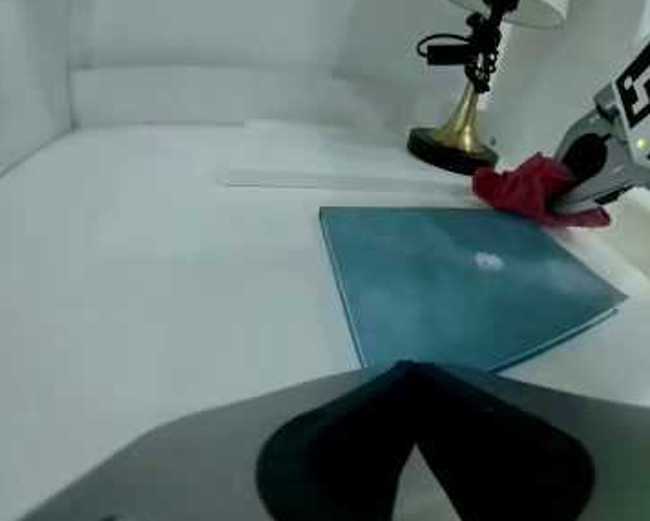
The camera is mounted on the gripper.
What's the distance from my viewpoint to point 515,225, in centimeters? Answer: The depth is 21.3 centimeters.
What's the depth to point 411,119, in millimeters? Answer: That's 399 millimeters.
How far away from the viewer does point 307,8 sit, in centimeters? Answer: Maybe 30.0 centimeters.
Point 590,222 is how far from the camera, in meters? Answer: About 0.204 meters from the camera.
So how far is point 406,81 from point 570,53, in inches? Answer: Looks like 10.1 inches.
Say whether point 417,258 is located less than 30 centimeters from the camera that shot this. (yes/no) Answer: Yes
